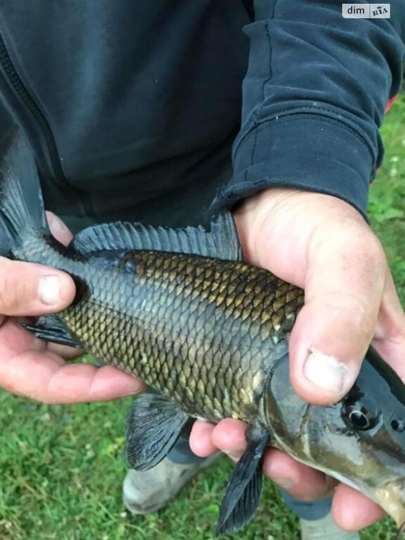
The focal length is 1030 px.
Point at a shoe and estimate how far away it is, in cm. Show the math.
Location: (159, 484)
Endpoints: (124, 502), (220, 455)
Size in pixels = √((220 − 124)² + (502 − 455)²) = 107 px
Real size ≈ 15.0 cm
Depth = focal length × real size ÷ size in pixels = 1030 × 15.0 ÷ 107 = 144.4 cm
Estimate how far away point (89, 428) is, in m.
1.56
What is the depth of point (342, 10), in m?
1.07
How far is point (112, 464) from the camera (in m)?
1.51
